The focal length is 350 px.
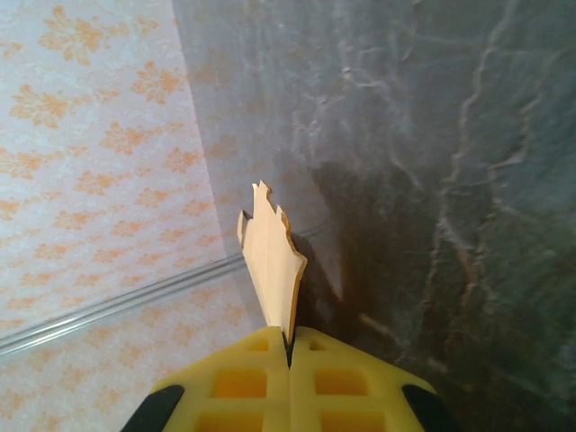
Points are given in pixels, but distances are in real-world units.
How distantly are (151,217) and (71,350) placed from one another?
0.426 metres

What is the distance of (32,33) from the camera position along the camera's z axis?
0.316m

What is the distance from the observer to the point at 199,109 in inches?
15.88

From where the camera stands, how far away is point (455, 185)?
0.213ft

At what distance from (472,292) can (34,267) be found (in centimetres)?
72.7

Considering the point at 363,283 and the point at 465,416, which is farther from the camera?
the point at 363,283

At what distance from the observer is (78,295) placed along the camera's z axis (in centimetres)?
75.1

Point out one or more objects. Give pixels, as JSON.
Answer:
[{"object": "sheet", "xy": [271, 261]}]

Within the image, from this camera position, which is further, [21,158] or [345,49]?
[21,158]

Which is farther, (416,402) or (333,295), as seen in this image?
(333,295)

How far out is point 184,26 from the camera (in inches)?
12.01

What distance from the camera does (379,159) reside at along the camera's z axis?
86 mm

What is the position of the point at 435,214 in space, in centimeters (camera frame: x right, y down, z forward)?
(3.0, 0.0, 7.3)

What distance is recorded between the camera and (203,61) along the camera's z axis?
0.899 ft

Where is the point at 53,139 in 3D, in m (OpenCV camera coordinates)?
(-0.283, -0.088, 0.414)

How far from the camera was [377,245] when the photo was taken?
10.2 cm

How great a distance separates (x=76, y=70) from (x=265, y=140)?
0.969ft

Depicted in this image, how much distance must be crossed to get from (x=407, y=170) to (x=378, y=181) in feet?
0.043
